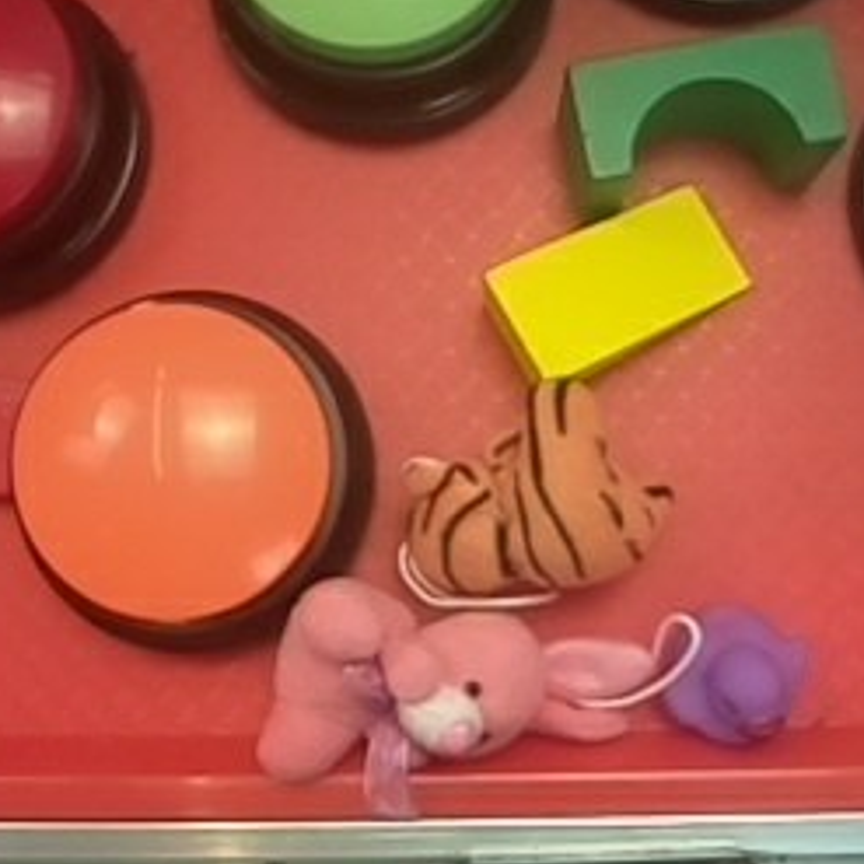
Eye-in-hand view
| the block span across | 0.031 metres. |
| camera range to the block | 0.274 metres. |
